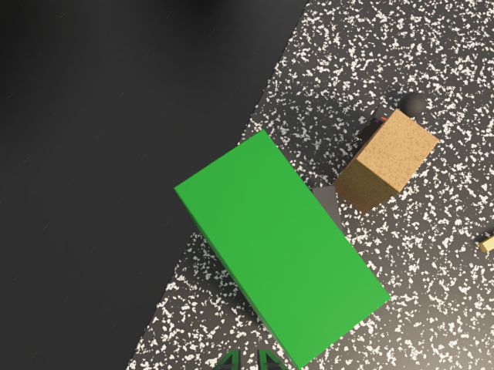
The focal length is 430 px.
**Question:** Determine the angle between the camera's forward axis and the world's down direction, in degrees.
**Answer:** 14 degrees

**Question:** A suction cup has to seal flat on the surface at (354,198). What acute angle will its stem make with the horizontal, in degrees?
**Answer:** 0 degrees

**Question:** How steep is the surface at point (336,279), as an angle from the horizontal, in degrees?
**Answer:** 0 degrees

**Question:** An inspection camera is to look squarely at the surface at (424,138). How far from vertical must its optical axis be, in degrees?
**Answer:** 0 degrees

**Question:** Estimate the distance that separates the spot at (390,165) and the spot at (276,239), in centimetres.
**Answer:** 19 cm

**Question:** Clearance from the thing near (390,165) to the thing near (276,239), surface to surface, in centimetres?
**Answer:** 9 cm

